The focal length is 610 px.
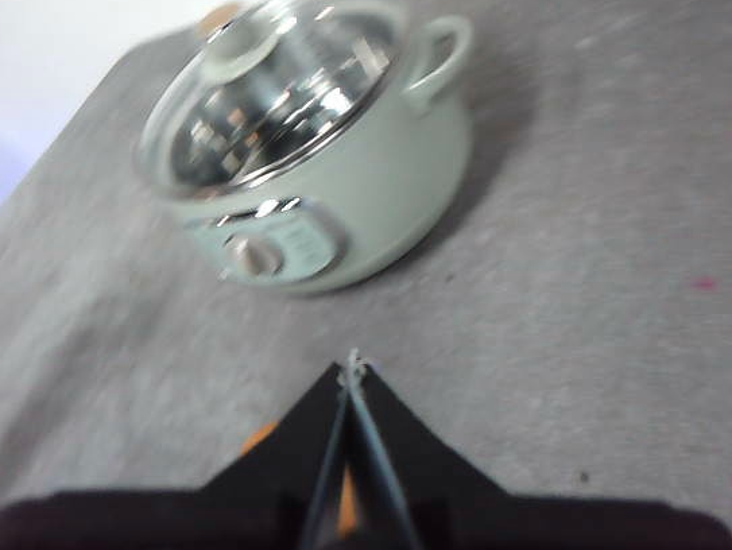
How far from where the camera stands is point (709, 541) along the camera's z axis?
0.06 m

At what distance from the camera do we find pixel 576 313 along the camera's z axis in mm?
380

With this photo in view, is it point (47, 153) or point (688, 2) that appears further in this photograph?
point (47, 153)

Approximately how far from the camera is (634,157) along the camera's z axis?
428mm

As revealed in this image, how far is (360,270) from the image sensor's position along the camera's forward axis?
444 mm

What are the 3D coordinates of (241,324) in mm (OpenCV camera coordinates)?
(-106, 42, 518)

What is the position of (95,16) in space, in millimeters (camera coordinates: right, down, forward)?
(-445, -424, 984)

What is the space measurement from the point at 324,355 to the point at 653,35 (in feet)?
1.20

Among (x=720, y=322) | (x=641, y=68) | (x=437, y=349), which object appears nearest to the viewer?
(x=720, y=322)

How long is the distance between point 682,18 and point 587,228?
0.21 metres

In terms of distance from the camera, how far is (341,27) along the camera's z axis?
0.50 metres

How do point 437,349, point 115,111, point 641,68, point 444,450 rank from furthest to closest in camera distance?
point 115,111 → point 641,68 → point 437,349 → point 444,450

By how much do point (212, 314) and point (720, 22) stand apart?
1.554ft

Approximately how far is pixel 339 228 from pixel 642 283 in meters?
0.19

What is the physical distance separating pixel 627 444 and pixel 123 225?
0.59 m

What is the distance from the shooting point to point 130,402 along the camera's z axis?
0.53 m

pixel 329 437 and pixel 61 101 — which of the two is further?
pixel 61 101

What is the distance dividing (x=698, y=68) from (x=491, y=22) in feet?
0.73

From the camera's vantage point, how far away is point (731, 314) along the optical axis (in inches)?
13.27

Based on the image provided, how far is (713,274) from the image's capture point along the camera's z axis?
35.4 cm

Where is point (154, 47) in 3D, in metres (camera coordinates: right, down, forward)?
(-0.363, -0.390, 1.030)

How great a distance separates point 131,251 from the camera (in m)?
0.67
